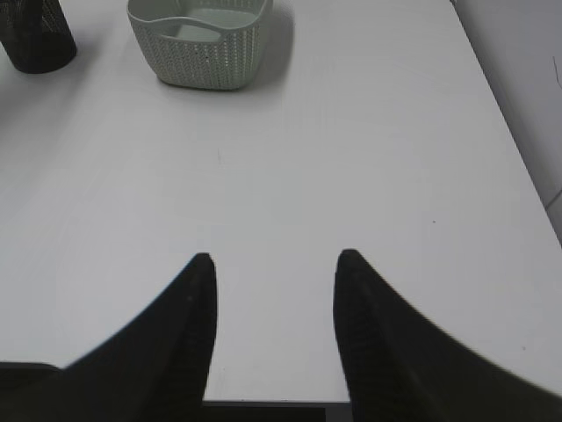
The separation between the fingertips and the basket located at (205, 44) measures 15 in.
